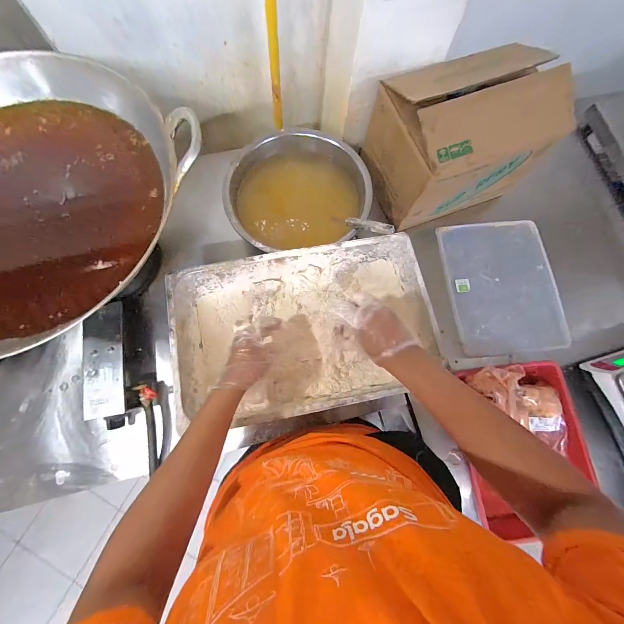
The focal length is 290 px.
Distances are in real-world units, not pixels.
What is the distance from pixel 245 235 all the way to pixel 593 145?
1.077 m

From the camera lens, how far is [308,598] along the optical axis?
0.643ft

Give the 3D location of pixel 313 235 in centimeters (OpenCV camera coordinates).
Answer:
(0.4, -18.6, 70.1)

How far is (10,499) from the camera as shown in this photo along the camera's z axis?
618 millimetres

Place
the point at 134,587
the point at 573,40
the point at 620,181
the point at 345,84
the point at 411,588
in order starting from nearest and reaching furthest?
the point at 411,588, the point at 134,587, the point at 345,84, the point at 620,181, the point at 573,40

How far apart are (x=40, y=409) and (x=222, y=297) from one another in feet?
1.562

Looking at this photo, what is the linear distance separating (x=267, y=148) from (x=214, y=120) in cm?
33.6

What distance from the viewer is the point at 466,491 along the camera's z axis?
630mm

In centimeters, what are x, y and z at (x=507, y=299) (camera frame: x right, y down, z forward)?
(50.7, -3.2, 74.8)

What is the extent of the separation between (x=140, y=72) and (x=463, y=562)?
1.009 meters

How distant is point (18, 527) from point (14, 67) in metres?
1.709

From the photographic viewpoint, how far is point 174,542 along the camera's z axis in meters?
0.367

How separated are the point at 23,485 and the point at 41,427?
0.119 metres

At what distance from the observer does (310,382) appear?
603 mm

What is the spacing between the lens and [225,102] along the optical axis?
0.809 meters

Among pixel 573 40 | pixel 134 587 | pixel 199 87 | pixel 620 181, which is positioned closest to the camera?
pixel 134 587

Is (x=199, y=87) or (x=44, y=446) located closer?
(x=44, y=446)

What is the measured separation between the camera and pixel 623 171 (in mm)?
814

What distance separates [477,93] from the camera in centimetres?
54.2

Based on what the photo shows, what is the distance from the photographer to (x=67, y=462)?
0.625 m

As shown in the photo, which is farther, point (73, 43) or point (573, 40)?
point (573, 40)

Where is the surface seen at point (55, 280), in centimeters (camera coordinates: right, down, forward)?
(-45.2, -5.6, 50.7)

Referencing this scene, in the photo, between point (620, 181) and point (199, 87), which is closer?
point (199, 87)
